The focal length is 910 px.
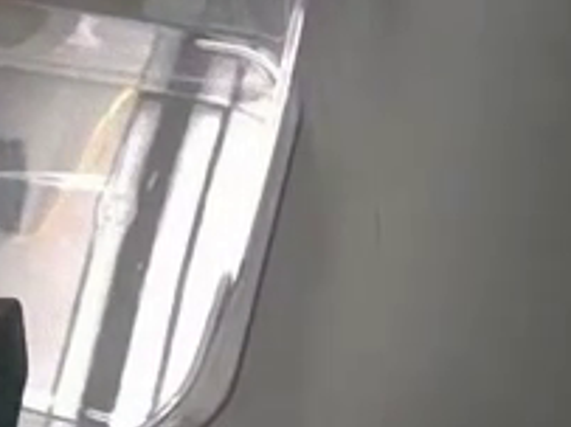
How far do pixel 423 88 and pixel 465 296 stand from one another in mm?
78

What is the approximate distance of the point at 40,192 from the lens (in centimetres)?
33.1

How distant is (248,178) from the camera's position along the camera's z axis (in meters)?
0.33

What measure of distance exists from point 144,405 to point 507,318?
0.409ft

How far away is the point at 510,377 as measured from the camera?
0.989ft

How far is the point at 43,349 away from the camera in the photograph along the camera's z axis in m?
0.31

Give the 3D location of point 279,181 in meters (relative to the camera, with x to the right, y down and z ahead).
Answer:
(-0.002, -0.012, 0.326)

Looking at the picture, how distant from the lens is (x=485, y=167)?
32.3cm

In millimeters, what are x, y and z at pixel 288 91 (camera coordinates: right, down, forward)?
(1, -45, 333)

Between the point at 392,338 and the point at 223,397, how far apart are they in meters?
0.06

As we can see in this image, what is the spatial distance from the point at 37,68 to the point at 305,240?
0.12m

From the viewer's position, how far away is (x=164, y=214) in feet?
1.07

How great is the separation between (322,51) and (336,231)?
0.230ft

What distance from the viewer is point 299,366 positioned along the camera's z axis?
30.7 cm

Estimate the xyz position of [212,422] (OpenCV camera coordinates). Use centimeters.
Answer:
(-2.5, 6.9, 30.3)

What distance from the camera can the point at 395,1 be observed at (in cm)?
34.5

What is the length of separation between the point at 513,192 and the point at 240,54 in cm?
11.2

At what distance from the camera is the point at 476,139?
326 mm
